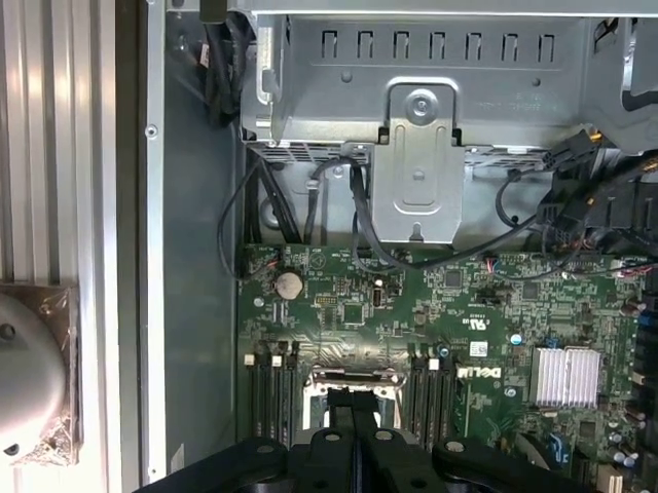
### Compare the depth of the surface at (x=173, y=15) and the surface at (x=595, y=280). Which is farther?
surface at (x=595, y=280)

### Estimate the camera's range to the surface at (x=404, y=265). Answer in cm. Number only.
27.4

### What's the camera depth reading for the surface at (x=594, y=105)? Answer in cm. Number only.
20.1

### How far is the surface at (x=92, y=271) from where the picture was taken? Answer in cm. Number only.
34.2

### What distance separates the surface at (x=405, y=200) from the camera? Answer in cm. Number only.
22.2

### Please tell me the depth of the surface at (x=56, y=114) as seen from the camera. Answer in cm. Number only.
33.2

